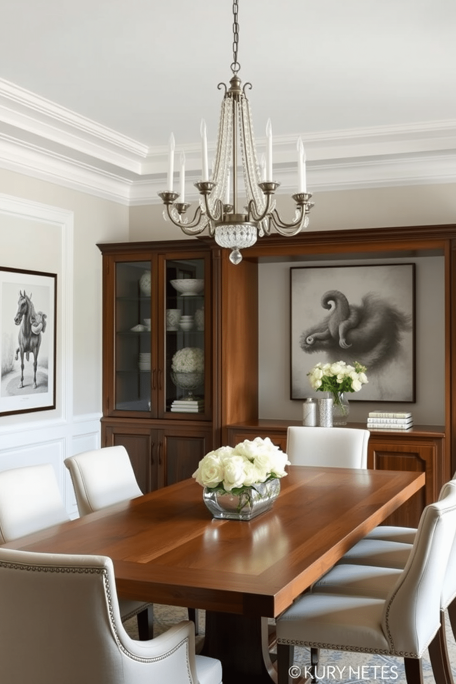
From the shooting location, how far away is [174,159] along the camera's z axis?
5.43m

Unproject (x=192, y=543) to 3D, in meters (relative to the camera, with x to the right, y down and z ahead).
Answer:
(-0.11, 0.64, 2.47)

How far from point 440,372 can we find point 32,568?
3.90 metres

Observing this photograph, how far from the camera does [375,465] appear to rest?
4871mm

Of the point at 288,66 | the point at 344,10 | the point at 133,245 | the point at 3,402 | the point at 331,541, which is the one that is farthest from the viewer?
the point at 133,245

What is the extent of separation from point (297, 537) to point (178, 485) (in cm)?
111

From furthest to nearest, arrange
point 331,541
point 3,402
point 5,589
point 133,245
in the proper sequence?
point 133,245, point 3,402, point 331,541, point 5,589

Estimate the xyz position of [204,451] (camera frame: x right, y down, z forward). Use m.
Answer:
(-0.16, 0.76, 5.39)

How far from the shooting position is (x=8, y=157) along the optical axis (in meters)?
4.70

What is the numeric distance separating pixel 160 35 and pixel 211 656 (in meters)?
2.60

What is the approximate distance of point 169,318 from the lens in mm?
5547

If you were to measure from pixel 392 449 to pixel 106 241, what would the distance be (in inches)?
102

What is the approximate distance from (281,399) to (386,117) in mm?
2128

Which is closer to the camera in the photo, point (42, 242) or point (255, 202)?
point (255, 202)

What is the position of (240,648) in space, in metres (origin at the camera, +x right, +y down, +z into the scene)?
(0.04, 1.13, 2.85)

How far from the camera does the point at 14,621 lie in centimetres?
190

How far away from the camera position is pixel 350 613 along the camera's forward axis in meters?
2.52

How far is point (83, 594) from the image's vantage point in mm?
1807

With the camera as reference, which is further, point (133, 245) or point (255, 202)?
point (133, 245)

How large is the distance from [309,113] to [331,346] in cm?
168

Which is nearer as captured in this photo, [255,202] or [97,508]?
[255,202]

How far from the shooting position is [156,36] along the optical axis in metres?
3.46

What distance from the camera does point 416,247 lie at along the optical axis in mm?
4879
